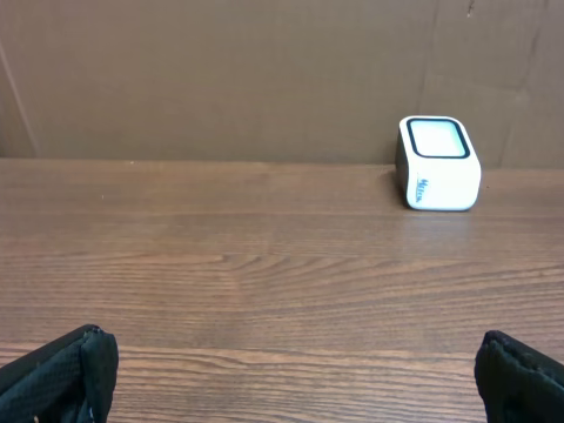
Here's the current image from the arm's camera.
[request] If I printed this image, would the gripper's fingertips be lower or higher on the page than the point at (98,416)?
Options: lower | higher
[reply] higher
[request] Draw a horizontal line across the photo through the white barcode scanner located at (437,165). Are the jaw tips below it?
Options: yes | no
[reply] yes
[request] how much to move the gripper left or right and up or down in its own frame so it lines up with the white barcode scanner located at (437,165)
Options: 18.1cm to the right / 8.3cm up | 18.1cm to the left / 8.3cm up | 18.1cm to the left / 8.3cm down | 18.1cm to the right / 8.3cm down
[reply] 18.1cm to the right / 8.3cm down
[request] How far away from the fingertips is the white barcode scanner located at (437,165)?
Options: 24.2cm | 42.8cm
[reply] 42.8cm
